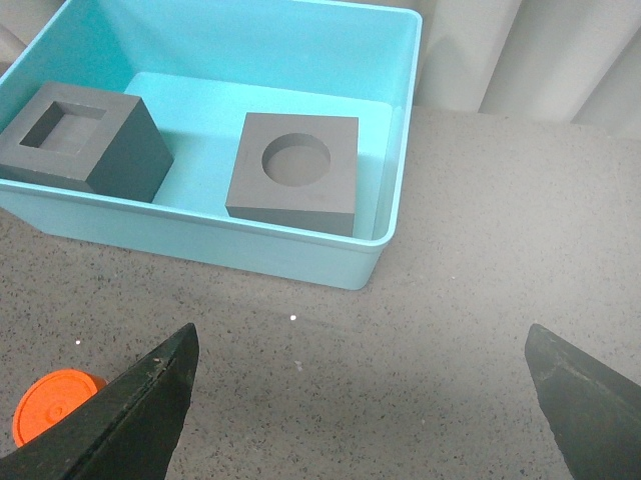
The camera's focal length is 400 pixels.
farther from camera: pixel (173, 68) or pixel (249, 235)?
Pixel (173, 68) is more distant.

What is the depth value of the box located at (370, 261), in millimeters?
Its depth is about 266 mm.

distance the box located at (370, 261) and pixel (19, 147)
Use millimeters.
Approximately 278 mm.

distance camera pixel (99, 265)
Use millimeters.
It's 343 mm away.

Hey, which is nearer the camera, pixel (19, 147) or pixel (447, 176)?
The nearer one is pixel (19, 147).

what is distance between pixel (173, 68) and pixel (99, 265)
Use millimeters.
Close to 239 mm.

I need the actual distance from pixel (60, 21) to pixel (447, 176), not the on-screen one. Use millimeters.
roughly 379 mm

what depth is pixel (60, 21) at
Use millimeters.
About 351 mm.

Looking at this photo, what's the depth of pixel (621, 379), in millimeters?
The depth is 78 mm.

